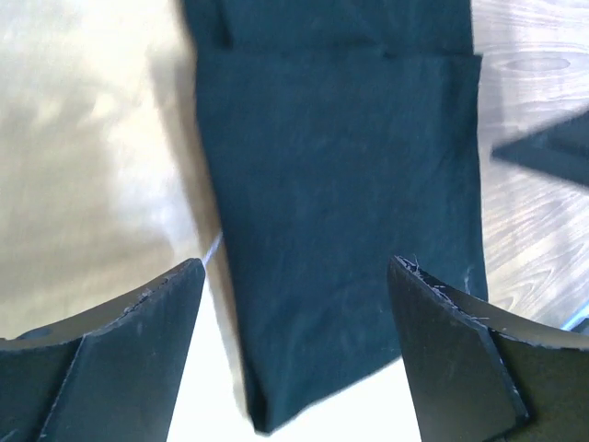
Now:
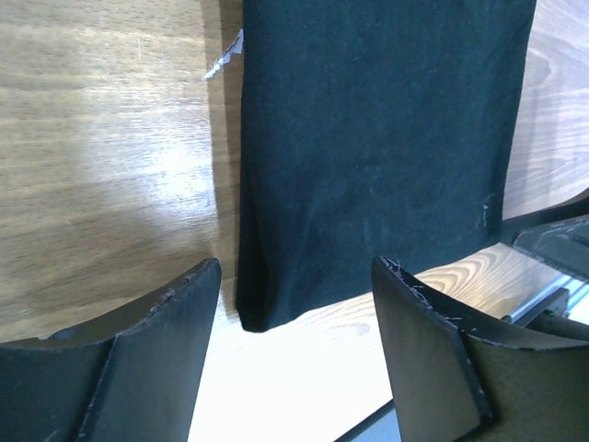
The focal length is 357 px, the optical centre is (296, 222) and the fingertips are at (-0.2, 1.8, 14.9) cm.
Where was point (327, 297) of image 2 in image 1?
[320, 395]
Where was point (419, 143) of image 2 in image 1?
[382, 257]
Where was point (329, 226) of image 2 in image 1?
[309, 346]
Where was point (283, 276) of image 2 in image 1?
[278, 390]
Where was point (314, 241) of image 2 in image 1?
[299, 361]
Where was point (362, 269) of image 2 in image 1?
[344, 373]
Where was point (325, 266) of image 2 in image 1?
[311, 375]
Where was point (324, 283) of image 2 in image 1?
[313, 387]
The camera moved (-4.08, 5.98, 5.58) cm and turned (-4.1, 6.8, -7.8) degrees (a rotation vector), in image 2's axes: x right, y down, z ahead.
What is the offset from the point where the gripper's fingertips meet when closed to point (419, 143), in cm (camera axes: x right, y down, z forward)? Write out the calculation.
Same point in image 1: (382, 257)
Lens distortion: small
With the camera's turn undone = (382, 257) rotated by (4.1, -6.8, 7.8) degrees = (334, 239)
Shift in y = 239 - 143 = 96 px
Pixels from centre = 239 - 222 = 17 px
Depth = (focal length * move down - pixels from centre * move ahead) / shift = (357 * 5.98 - 17 * 5.58) / 96 = (2134.86 - 94.86) / 96 = 2040 / 96 = 21.2 cm
Right of the camera = (x - centre x) * depth / focal length = (419 - 296) * 21.2 / 357 = 7.3 cm
Down from the camera = (y - centre y) * depth / focal length = (143 - 222) * 21.2 / 357 = -4.7 cm
From the fingertips = (right, down, depth) - fingertips = (7.3, -4.7, 21.2) - (-0.2, 1.8, 14.9) = (7.5, -6.5, 6.3) cm
Between the fingers? no
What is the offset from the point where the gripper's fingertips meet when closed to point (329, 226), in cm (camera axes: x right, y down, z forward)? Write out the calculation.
Same point in image 1: (309, 346)
Lens distortion: small
With the camera's turn undone = (309, 346) rotated by (4.1, -6.8, 7.8) degrees = (252, 316)
Shift in y = 316 - 226 = 90 px
Pixels from centre = 316 - 222 = 94 px
Depth = (focal length * move down - pixels from centre * move ahead) / shift = (357 * 5.98 - 94 * 5.58) / 90 = (2134.86 - 524.52) / 90 = 1610.34 / 90 = 17.9 cm
Right of the camera = (x - centre x) * depth / focal length = (329 - 296) * 17.9 / 357 = 1.7 cm
Down from the camera = (y - centre y) * depth / focal length = (226 - 222) * 17.9 / 357 = 0.2 cm
From the fingertips = (right, down, depth) - fingertips = (1.7, 0.2, 17.9) - (-0.2, 1.8, 14.9) = (1.9, -1.6, 3.0) cm
Between the fingers? no
